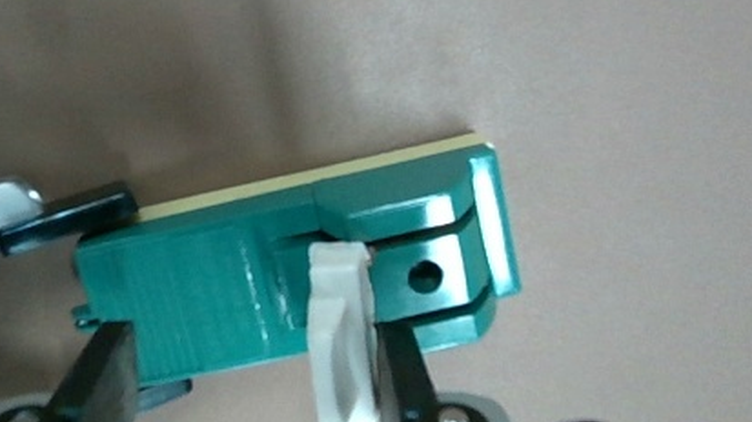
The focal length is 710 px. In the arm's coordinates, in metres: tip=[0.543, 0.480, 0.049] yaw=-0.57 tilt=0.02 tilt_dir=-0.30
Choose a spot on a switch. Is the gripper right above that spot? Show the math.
Switch: pixel (203, 286)
Going straight down, the gripper lands at: (253, 322)
Offset right in the image ≈ -0.014 m
Offset up in the image ≈ 0.010 m
Image right, in the arm's axes = (cos(yaw), sin(yaw)) = (cos(-0.57), sin(-0.57)) = (0.842, -0.540)
Image up, in the arm's axes = (-sin(yaw), cos(yaw)) = (0.540, 0.842)
Move = offset right · image right + offset up · image up = -0.014 · (0.842, -0.540) + 0.010 · (0.540, 0.842) = (-0.006, 0.016) m
New position = tip + move = (0.543, 0.480) + (-0.006, 0.016) = (0.537, 0.496) m
Distance to move = √((-0.006)² + 0.016²) = 0.017 m
Lined up (within 0.02 m)? 0.017 < 0.02, so yes
